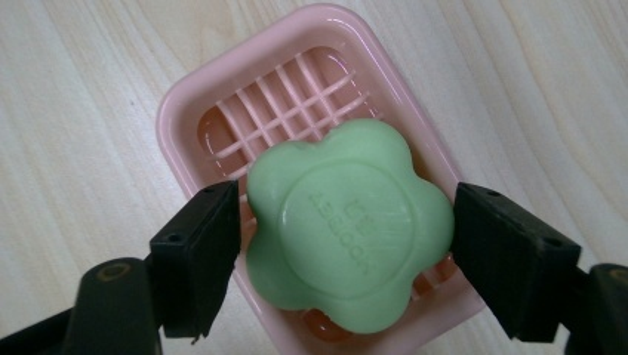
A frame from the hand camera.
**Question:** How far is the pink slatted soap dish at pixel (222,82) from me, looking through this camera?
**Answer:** approximately 112mm

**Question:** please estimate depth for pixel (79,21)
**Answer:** approximately 145mm

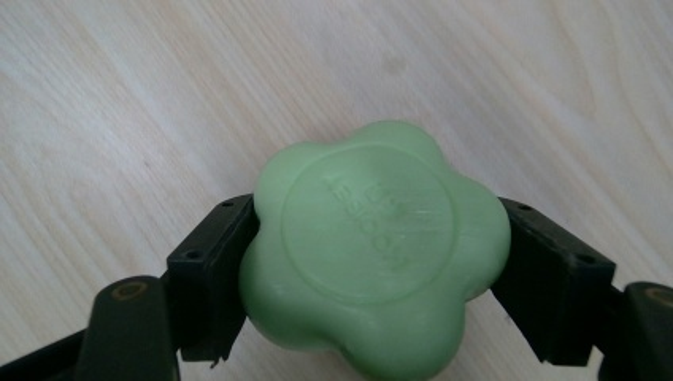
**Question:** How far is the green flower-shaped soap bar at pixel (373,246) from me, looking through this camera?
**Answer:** approximately 69mm

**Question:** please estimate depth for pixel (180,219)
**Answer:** approximately 122mm

